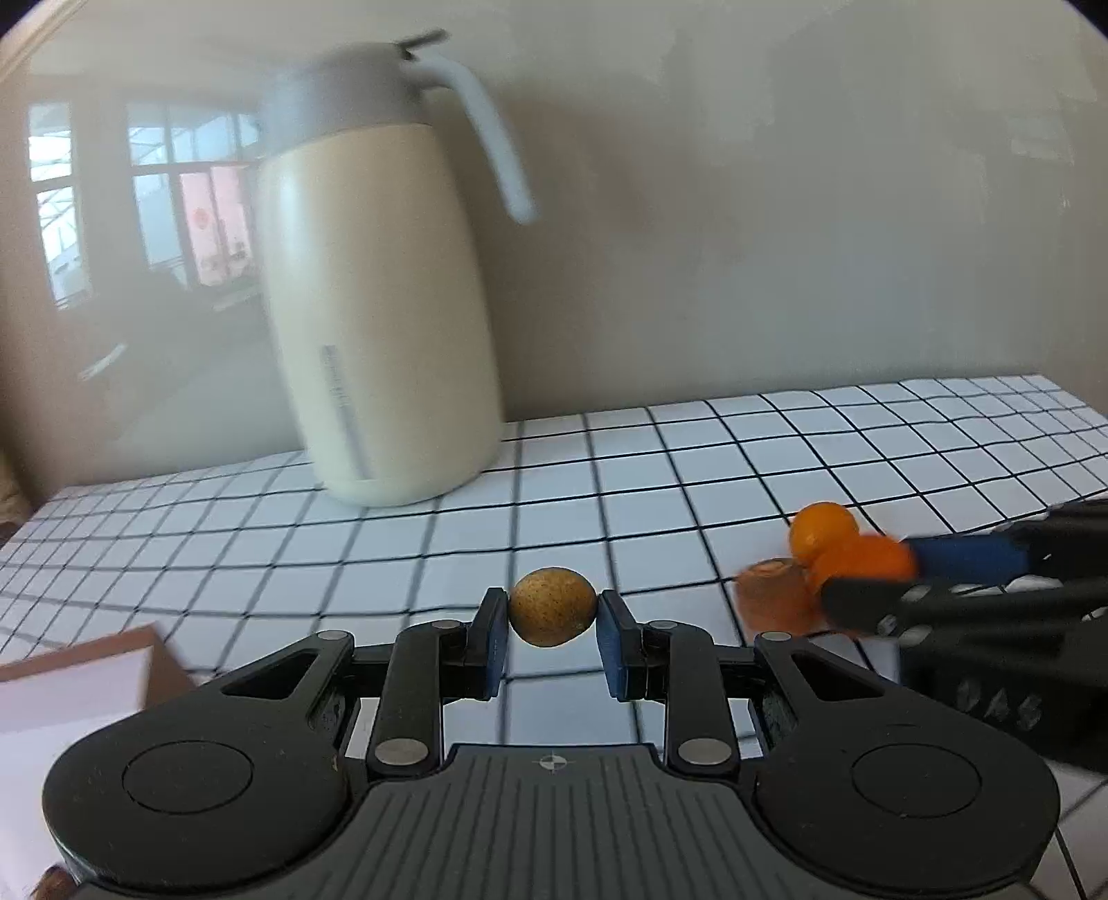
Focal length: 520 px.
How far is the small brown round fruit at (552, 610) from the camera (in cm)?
15.1
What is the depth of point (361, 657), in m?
0.093
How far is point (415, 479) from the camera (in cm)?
29.4
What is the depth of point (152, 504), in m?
0.349
